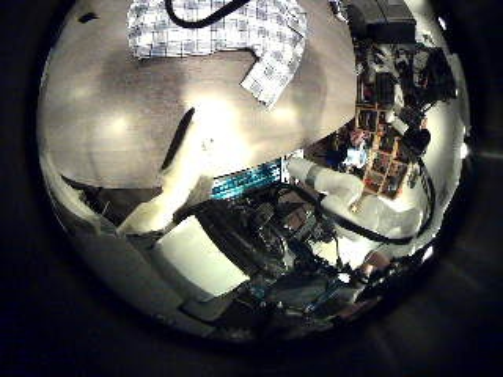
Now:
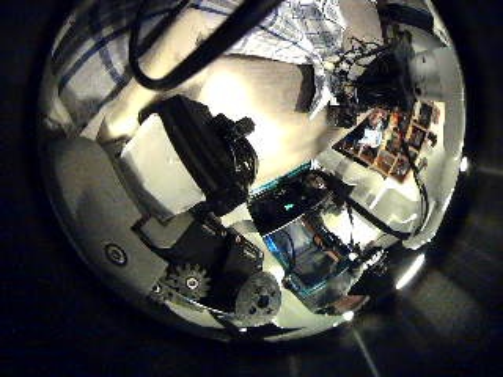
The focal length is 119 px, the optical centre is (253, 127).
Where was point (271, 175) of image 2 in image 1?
[223, 167]
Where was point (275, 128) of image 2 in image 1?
[224, 114]
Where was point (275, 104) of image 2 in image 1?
[224, 92]
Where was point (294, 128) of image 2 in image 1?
[245, 118]
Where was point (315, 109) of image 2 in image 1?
[265, 101]
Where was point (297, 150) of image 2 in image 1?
[252, 144]
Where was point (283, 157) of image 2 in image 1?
[236, 149]
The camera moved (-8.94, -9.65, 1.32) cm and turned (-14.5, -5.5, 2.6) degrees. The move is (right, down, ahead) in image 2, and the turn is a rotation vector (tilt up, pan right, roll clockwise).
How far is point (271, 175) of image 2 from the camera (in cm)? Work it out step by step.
In image 1: (223, 167)
Lens distortion: small
With the camera's turn undone = (223, 167) rotated by (14.5, 5.5, -2.6) degrees = (237, 136)
Disparity in y = 136 - 175 = -39 px
Pixels from centre = 136 - 127 = 9 px
Depth = (focal length * move down - pixels from centre * move ahead) / disparity = (119 * (-9.65) - 9 * 1.32) / (-39) = (-1148.35 - 11.88) / (-39) = -1160.23 / (-39) = 29.7 cm
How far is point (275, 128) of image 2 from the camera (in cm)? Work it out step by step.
In image 1: (224, 114)
Lens distortion: small
With the camera's turn undone = (224, 114) rotated by (14.5, 5.5, -2.6) degrees = (233, 84)
Disparity in y = 84 - 128 = -44 px
Pixels from centre = 84 - 127 = -43 px
Depth = (focal length * move down - pixels from centre * move ahead) / disparity = (119 * (-9.65) - (-43) * 1.32) / (-44) = (-1148.35 - (-56.76)) / (-44) = -1091.59 / (-44) = 24.8 cm
